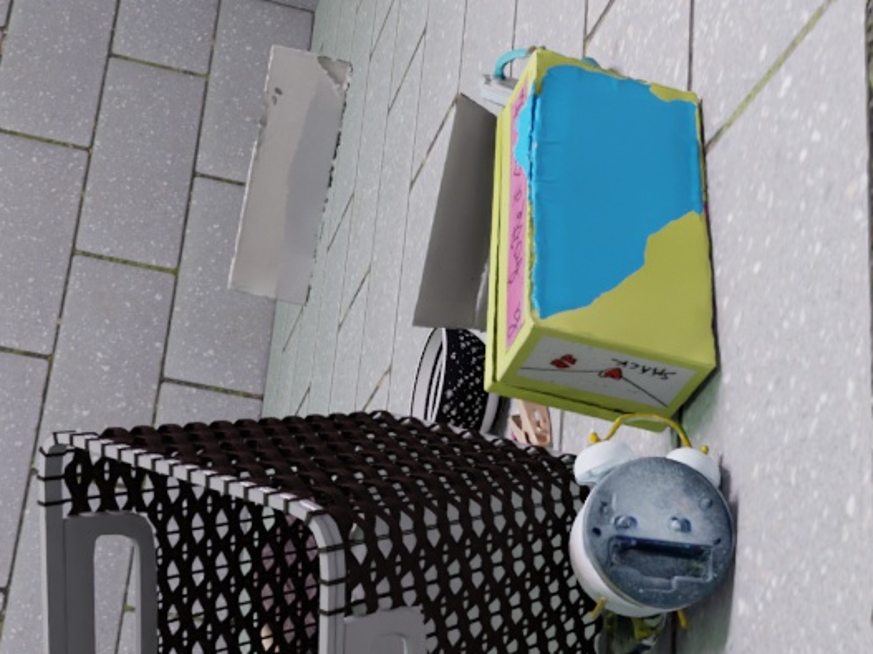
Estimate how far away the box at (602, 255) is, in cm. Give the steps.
Opposite edges: (606, 69), (594, 417)
Real size ≈ 21.3 cm
Size in pixels = sqrt((606 - 594)^2 + (417 - 69)^2) = 348 px
Focal length ≈ 1520 px
Depth = focal length * real size / size in pixels = 1520 * 21.3 / 348 = 93.0 cm
